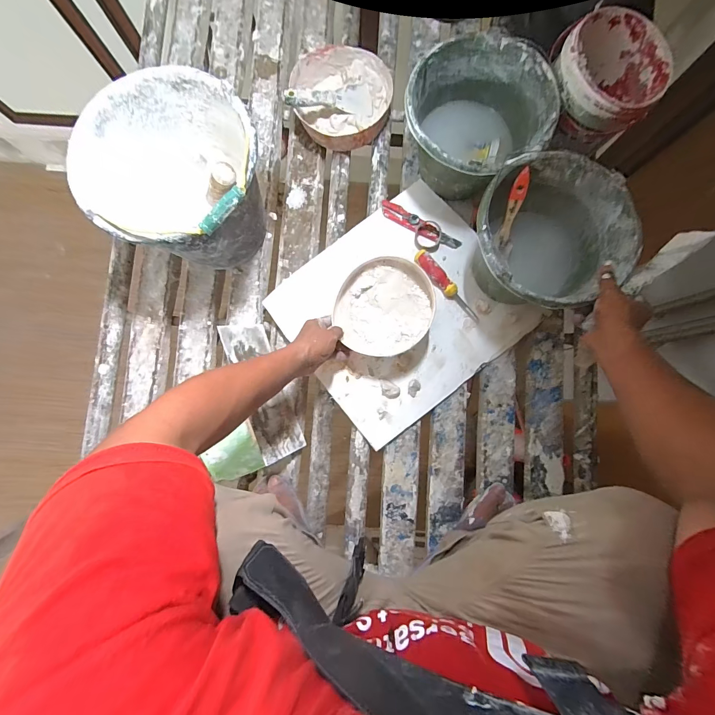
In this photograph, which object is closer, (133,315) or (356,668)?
(356,668)

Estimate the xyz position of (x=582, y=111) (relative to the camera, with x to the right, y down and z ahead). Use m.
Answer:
(0.365, -0.399, 0.547)

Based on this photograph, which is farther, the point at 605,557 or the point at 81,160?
the point at 81,160

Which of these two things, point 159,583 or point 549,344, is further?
point 549,344

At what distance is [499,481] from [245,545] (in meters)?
0.524

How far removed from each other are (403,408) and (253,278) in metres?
0.408

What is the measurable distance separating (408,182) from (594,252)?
38.3 centimetres

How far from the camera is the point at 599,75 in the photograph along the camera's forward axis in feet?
2.027

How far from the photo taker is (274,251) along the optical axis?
73.3 cm

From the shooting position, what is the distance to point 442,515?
64.8cm

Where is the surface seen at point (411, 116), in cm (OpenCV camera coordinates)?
(8.8, -39.2, 54.9)

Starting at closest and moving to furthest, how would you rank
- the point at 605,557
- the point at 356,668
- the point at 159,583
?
the point at 159,583 → the point at 356,668 → the point at 605,557

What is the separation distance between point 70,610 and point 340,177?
76.1 centimetres

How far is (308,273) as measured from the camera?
70.2cm

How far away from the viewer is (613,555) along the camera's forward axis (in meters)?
0.277

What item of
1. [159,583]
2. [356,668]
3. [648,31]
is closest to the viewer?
[159,583]

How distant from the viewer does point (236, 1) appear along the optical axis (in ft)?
2.466

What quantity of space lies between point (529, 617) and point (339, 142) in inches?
31.55

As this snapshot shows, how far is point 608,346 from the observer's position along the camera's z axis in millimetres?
454

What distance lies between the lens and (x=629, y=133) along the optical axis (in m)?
1.483

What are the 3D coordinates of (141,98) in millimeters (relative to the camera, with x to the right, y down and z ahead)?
(-339, -405, 528)

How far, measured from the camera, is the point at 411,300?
608mm

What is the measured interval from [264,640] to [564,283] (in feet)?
2.258
